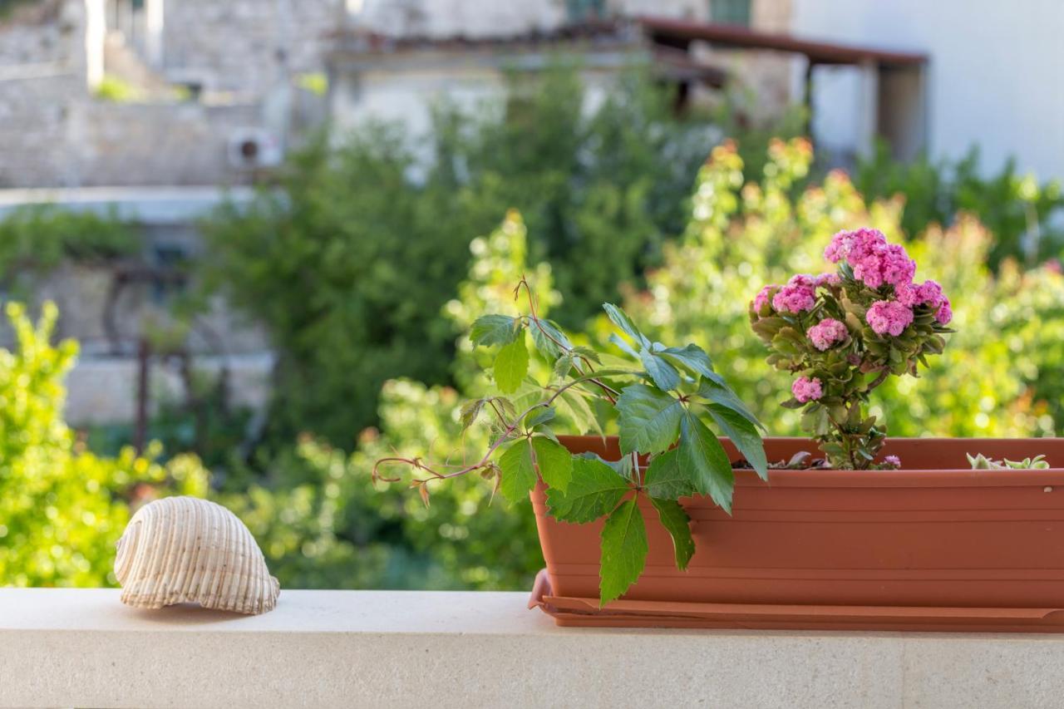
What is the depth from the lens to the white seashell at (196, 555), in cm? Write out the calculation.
Edges: (115, 579), (277, 579)
Physical size across the line of sight: about 16.4 cm
Size in pixels = 277 - 115 = 162 px
Focal length: about 2940 px
Distance from the camera = focal length * physical size / size in pixels = 2940 * 16.4 / 162 = 297.6 cm
